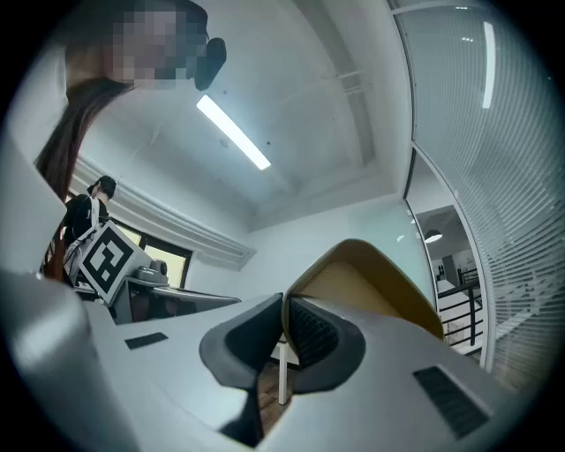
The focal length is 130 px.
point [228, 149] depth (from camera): 231 centimetres
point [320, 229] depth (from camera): 236 centimetres
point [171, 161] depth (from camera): 208 centimetres
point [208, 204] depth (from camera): 268 centimetres
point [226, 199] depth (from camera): 310 centimetres
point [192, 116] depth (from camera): 164 centimetres
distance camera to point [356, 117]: 188 centimetres
